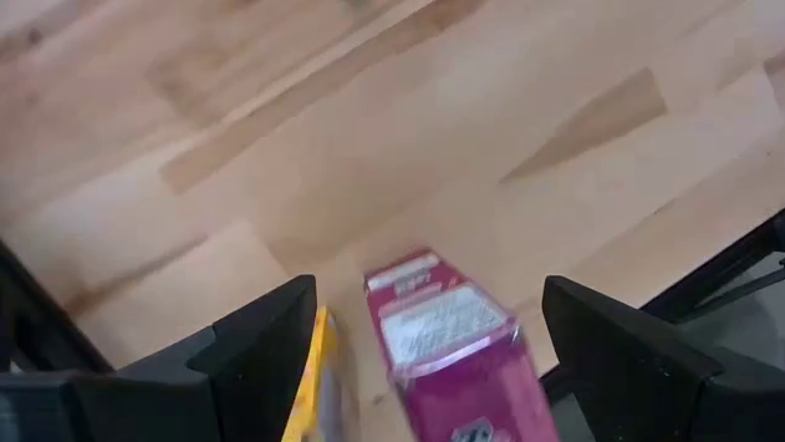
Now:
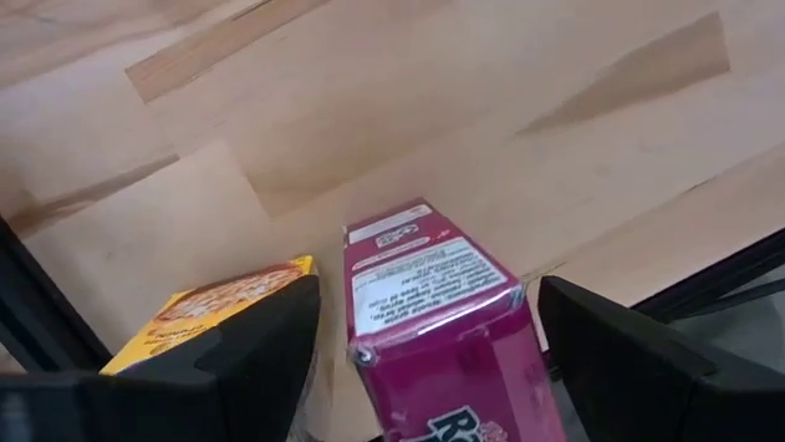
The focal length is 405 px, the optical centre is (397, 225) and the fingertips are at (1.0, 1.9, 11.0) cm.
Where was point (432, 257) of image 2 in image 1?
[446, 303]
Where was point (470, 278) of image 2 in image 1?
[478, 320]
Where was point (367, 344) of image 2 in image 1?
[403, 375]
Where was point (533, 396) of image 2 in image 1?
[532, 411]
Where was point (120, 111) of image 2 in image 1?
[154, 204]
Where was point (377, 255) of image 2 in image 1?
[398, 302]
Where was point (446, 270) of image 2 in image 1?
[459, 313]
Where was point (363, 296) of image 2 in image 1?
[395, 337]
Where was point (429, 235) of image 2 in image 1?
[441, 281]
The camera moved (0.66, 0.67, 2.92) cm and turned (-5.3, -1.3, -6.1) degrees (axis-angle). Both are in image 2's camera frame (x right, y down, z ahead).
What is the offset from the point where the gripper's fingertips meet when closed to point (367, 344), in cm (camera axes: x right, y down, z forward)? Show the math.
Same point in image 1: (403, 375)
Lens distortion: small
Without the rotation = (403, 375) rotated by (5.3, 1.3, 6.1) degrees = (398, 334)
Shift in x = 398 − 367 = 31 px
Pixels from centre = 398 − 397 = 1 px
Depth = (focal length × move right − pixels from centre × move ahead) / shift = (405 × 0.66 − 1 × 2.92) / 31 = (267.3 − 2.92) / 31 = 264.38 / 31 = 8.5 cm
Right of the camera = (x − centre x) × depth / focal length = (367 − 397) × 8.5 / 405 = -0.6 cm
Down from the camera = (y − centre y) × depth / focal length = (344 − 225) × 8.5 / 405 = 2.5 cm
From the fingertips = (right, down, depth) − fingertips = (-0.6, 2.5, 8.5) − (1.0, 1.9, 11.0) = (-1.6, 0.6, -2.5) cm
Between the fingers? maybe
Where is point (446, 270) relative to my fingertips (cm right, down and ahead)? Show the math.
Same point in image 1: (459, 313)
Lens distortion: small, but the point shifts too little to triangulate reliably
Depth by eye ≈ 11.2 cm
Right of the camera = (x − centre x) × depth / focal length = (446 − 397) × 11.2 / 405 = 1.4 cm
Down from the camera = (y − centre y) × depth / focal length = (270 − 225) × 11.2 / 405 = 1.2 cm
From the fingertips = (right, down, depth) − fingertips = (1.4, 1.2, 11.2) − (1.0, 1.9, 11.0) = (0.4, -0.7, 0.2) cm
Between the fingers? yes
